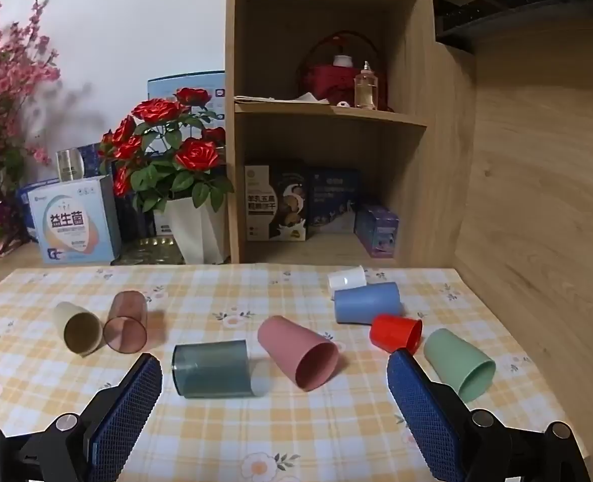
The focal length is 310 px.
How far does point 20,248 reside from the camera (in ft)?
2.771

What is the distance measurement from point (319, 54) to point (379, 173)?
1.327ft

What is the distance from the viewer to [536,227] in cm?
43.6

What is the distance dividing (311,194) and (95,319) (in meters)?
0.689

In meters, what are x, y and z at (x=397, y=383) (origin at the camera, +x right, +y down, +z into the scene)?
(0.037, 0.050, 0.099)

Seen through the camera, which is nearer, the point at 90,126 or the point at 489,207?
the point at 489,207

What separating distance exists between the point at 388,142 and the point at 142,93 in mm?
785

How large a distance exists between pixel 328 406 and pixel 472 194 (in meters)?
0.577

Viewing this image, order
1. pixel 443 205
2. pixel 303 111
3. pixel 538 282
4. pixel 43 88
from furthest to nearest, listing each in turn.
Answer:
pixel 43 88 → pixel 443 205 → pixel 303 111 → pixel 538 282

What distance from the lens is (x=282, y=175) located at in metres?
0.839

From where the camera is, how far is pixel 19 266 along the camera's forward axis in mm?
711

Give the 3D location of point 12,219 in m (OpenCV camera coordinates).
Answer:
(-1.077, -0.123, 0.827)

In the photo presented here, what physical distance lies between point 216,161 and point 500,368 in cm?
62.0

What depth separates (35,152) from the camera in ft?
2.528

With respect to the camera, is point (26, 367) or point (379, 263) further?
point (379, 263)

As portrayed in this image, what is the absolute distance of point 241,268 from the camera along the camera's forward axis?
2.241 ft

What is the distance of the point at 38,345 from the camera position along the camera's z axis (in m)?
0.380

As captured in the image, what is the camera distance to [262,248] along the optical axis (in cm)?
85.7

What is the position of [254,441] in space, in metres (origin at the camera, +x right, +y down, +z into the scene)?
(-0.043, 0.220, 0.292)

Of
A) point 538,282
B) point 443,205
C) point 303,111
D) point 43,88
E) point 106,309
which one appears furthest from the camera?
point 43,88

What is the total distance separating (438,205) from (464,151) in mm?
148

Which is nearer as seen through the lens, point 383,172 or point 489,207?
point 489,207

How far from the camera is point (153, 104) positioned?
56.7 centimetres
